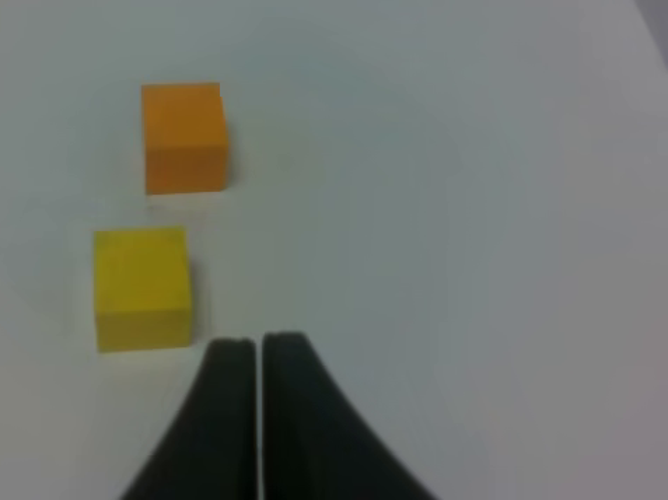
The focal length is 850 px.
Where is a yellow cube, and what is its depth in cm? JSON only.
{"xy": [143, 286], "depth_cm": 35.8}
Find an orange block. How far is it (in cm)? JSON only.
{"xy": [184, 121], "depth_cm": 41.6}
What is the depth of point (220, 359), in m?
0.11
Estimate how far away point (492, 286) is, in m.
0.42
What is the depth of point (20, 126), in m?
0.46
